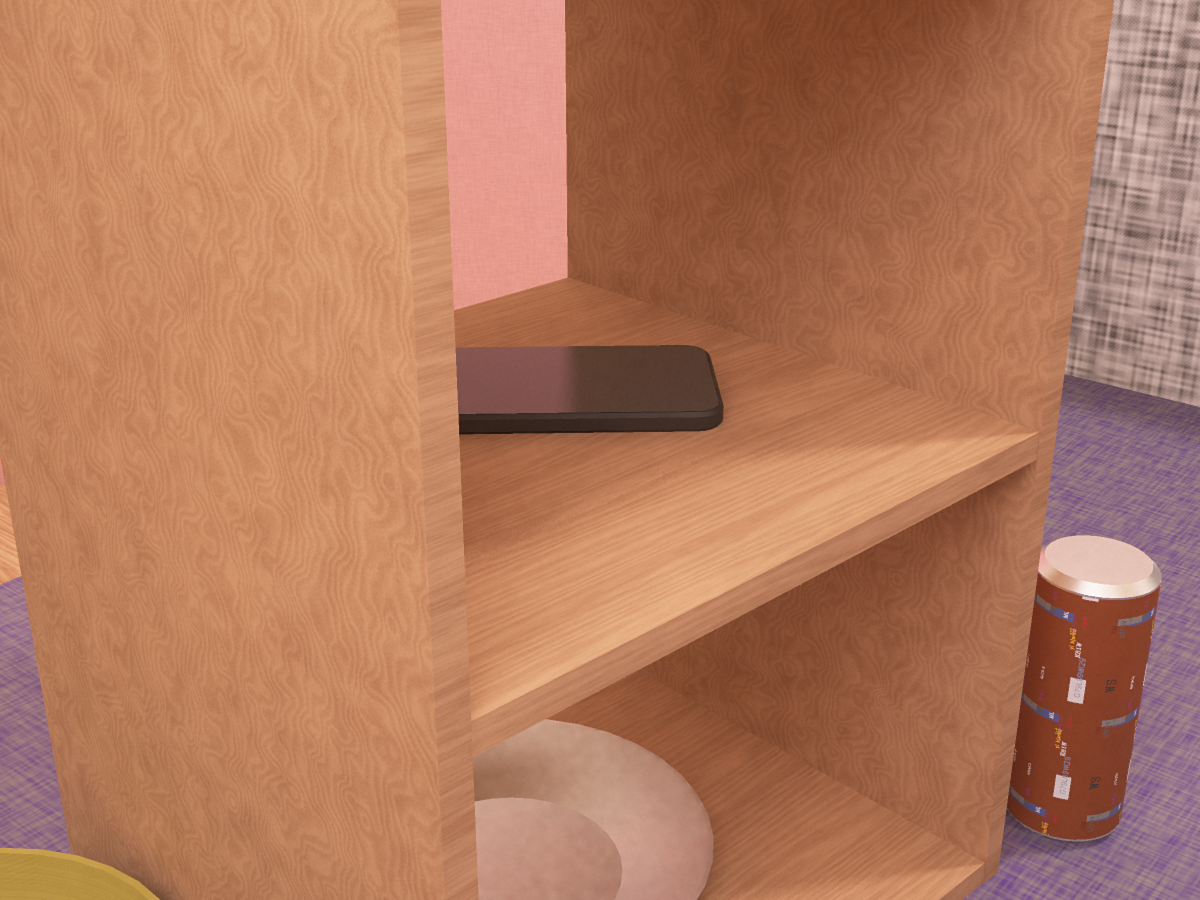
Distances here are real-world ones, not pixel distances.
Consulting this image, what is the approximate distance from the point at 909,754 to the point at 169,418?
0.38 metres

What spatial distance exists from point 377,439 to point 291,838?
0.17m

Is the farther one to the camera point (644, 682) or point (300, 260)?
point (644, 682)

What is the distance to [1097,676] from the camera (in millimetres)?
652

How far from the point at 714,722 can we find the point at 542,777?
102 millimetres

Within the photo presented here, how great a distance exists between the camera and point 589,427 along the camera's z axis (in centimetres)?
57.6

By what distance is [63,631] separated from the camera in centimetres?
57.9

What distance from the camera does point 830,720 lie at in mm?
708

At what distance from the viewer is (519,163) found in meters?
2.89

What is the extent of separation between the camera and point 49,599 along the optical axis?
1.903 ft

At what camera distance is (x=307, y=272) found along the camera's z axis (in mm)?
377

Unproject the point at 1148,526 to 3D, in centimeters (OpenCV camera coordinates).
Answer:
(35.3, 4.9, 98.1)

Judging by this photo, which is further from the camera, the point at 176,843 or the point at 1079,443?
the point at 1079,443

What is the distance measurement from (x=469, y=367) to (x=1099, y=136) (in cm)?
71.0

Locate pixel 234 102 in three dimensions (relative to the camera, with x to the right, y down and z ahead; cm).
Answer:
(-9.1, -8.6, 37.9)

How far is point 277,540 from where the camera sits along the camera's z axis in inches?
16.91

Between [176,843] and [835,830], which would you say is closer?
[176,843]

